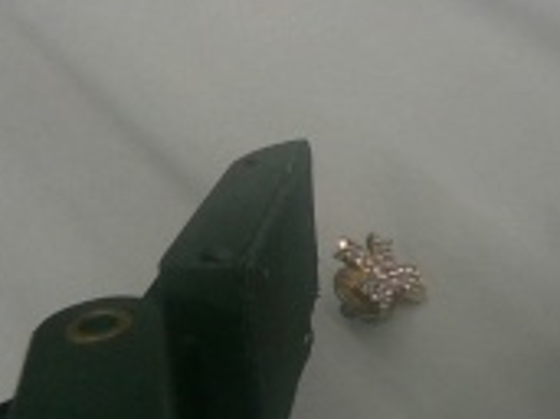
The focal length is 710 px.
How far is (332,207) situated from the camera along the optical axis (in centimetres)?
13.9

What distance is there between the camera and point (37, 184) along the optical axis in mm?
162

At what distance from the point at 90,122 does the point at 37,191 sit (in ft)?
0.061

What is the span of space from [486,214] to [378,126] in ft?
0.100

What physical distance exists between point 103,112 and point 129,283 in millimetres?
44

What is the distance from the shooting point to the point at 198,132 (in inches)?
6.19

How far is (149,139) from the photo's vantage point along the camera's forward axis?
0.160m

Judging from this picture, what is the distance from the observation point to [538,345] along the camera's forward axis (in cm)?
11.4

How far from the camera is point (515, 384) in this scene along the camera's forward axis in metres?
0.112

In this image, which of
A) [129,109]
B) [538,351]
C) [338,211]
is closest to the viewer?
[538,351]

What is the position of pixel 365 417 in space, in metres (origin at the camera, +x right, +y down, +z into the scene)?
(0.014, 0.034, 0.117)

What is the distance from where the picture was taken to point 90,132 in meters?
0.166

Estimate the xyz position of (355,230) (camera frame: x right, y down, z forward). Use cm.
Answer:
(1.5, 0.4, 13.5)

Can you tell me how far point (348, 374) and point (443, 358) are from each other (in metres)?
0.016

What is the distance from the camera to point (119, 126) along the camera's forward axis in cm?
16.4

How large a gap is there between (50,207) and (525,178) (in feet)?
0.316

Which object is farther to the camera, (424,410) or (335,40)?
(335,40)

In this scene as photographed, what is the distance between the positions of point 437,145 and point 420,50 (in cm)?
2.5

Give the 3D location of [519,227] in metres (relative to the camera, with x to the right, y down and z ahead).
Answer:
(0.044, 0.003, 0.125)

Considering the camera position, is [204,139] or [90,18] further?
[90,18]

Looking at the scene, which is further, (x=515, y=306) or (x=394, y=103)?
(x=394, y=103)

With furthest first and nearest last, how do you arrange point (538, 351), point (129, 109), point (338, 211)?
point (129, 109) → point (338, 211) → point (538, 351)

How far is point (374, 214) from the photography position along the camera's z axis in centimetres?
13.5
